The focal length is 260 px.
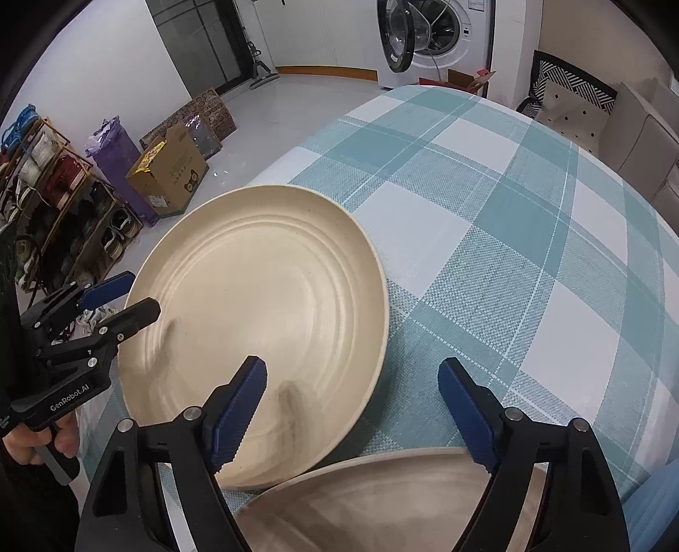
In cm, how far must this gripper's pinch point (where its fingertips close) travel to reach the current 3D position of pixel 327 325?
2.7

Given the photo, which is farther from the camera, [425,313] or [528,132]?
[528,132]

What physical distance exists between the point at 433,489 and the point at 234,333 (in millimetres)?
143

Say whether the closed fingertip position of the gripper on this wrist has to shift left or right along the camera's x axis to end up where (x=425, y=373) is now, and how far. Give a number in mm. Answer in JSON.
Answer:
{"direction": "right", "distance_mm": 38}

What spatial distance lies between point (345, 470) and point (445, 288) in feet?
0.370

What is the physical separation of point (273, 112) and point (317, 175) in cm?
145.1

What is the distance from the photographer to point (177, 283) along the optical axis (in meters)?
0.172

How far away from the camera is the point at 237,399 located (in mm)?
81

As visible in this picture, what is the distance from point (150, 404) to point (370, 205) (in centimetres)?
21.5

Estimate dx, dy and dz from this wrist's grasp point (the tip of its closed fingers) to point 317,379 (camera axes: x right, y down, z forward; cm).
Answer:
(-1.9, 0.9, 0.2)

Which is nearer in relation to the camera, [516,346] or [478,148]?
[516,346]

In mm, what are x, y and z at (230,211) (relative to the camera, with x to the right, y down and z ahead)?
(-94, -63, 178)

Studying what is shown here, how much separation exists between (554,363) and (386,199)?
0.162 metres

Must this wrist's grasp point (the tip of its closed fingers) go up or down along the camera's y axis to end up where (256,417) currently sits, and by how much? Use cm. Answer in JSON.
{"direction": "down", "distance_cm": 3.5}

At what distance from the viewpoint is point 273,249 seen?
167mm

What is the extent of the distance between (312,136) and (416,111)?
0.126m

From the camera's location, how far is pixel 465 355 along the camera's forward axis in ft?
0.430

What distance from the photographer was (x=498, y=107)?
0.239 meters

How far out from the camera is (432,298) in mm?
148

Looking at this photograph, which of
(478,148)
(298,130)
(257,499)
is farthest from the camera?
(298,130)

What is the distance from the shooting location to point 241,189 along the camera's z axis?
0.561ft

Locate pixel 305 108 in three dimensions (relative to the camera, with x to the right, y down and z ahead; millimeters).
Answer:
(-254, -1018, 1158)

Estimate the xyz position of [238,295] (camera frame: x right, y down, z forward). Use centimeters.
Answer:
(-7.4, 0.1, 15.9)

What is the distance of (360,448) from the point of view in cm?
11.9

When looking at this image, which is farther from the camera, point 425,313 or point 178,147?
point 178,147

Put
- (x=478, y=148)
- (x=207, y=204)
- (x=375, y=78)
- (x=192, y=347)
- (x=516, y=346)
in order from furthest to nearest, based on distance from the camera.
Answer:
1. (x=375, y=78)
2. (x=478, y=148)
3. (x=207, y=204)
4. (x=192, y=347)
5. (x=516, y=346)

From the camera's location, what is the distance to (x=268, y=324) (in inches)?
5.86
